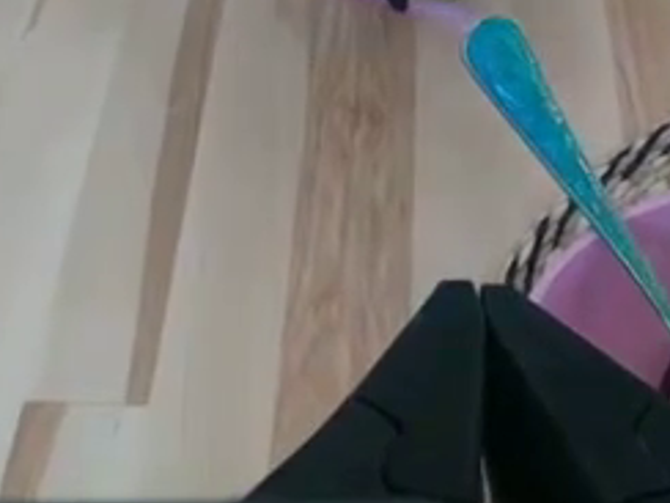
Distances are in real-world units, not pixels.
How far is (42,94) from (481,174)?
0.641 ft

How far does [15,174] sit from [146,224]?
0.209 ft

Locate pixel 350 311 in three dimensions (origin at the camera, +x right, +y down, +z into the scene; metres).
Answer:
(0.006, 0.022, 0.334)

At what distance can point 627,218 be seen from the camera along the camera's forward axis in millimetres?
258

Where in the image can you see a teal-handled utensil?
(572, 191)

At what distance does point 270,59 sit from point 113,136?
0.250 ft

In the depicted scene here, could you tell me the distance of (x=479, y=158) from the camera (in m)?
0.36

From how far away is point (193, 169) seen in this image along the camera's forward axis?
1.214 ft

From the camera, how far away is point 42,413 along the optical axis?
1.061ft

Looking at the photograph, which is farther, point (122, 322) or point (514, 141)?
point (514, 141)

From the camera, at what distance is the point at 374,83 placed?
386mm

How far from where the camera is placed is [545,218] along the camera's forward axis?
34.4cm

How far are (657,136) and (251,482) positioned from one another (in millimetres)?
207

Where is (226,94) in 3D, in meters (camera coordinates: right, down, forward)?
(-0.047, -0.069, 0.388)

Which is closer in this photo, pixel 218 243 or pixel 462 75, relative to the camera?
pixel 218 243

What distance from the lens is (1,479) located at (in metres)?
0.31

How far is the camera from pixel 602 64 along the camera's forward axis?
383 mm

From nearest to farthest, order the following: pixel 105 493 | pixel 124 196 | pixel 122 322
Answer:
pixel 105 493 < pixel 122 322 < pixel 124 196
